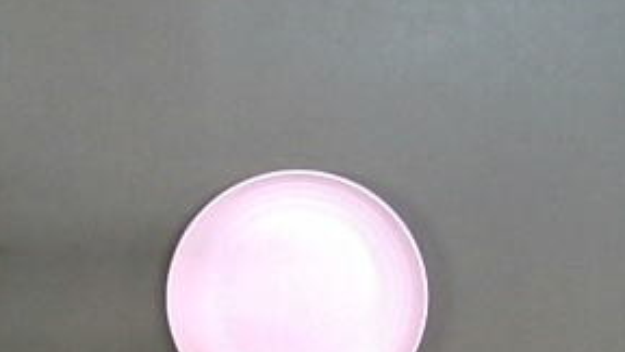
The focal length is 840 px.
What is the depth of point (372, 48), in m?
0.633
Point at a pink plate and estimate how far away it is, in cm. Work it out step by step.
Pixel: (296, 272)
Edges: (168, 297), (426, 297)
Span in the image = 426 - 168 = 258 px
True span ~ 19.5 cm
Distance = focal length * true span / span in the image = 840 * 19.5 / 258 = 63.5 cm
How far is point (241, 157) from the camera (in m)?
0.642
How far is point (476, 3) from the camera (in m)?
0.630
